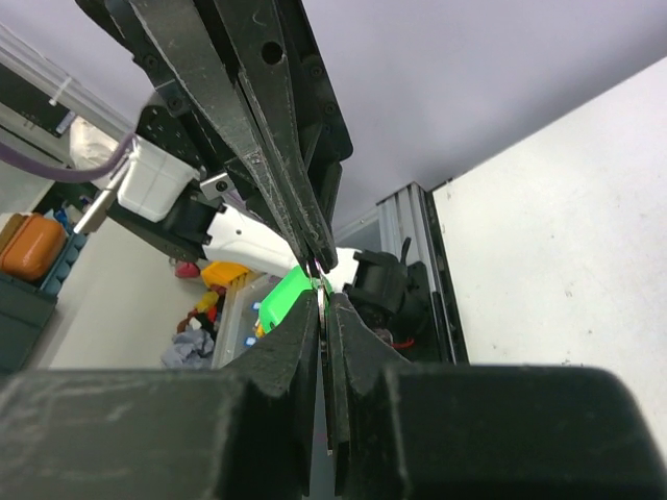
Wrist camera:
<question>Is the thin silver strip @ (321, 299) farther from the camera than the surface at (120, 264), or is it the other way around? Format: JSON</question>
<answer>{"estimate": "surface at (120, 264)"}</answer>
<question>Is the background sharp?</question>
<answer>No, somewhat soft</answer>
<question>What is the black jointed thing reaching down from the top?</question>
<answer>It is another robot gripper.</answer>
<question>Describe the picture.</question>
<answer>Two black grippers meet at a thin shiny strip beside a white surface, with a cluttered workspace behind them.</answer>
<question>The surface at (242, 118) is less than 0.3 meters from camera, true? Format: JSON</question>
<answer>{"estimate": true}</answer>
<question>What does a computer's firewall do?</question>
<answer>It filters network traffic to block unwanted connections.</answer>
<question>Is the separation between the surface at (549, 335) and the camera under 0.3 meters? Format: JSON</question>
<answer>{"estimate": false}</answer>
